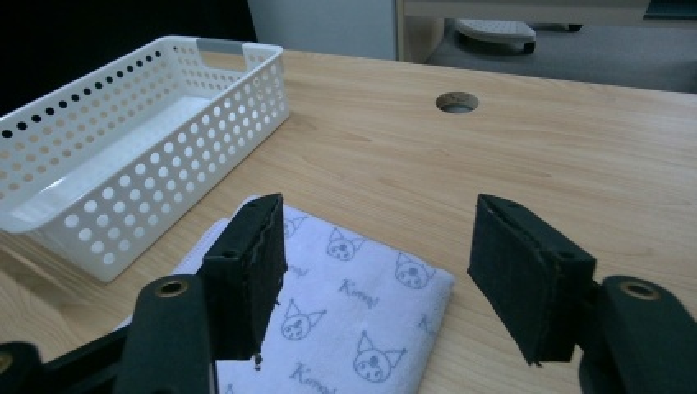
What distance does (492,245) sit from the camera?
89 mm

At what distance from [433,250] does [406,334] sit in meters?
0.085

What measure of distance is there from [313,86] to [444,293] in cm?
36.1

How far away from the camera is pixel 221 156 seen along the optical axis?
357mm

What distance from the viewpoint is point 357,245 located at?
0.249 metres

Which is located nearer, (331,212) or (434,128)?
(331,212)

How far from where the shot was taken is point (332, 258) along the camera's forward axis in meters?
0.246

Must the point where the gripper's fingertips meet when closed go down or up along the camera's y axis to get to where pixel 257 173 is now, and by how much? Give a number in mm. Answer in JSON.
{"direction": "up", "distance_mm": 31}

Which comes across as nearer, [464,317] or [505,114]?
[464,317]

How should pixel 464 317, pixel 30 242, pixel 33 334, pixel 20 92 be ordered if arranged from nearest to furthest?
pixel 464 317 → pixel 33 334 → pixel 30 242 → pixel 20 92

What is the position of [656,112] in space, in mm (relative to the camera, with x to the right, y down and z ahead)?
(314, -86, 361)

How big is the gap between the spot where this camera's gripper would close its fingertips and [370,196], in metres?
0.214

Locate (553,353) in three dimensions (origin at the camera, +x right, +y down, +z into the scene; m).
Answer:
(0.041, 0.032, 0.071)

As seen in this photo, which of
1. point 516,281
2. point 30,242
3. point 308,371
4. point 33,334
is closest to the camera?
point 516,281

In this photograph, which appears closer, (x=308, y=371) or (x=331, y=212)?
(x=308, y=371)

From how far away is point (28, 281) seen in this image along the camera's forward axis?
0.998ft

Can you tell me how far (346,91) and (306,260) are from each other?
29.1 centimetres

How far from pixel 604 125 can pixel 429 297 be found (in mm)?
283

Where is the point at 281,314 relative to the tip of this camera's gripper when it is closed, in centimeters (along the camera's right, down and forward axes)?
(-5.1, 6.8, 11.3)

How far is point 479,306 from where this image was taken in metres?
0.238

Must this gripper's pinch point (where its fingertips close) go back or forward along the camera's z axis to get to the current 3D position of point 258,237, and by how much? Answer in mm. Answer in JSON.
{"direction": "back", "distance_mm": 33}

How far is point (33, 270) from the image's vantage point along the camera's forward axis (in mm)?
313

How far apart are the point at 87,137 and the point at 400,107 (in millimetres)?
373

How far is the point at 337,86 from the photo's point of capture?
0.486 meters

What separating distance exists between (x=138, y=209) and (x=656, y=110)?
50.3 centimetres

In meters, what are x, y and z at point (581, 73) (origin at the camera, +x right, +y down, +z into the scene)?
(0.990, -0.526, 1.506)

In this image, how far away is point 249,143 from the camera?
0.387 m
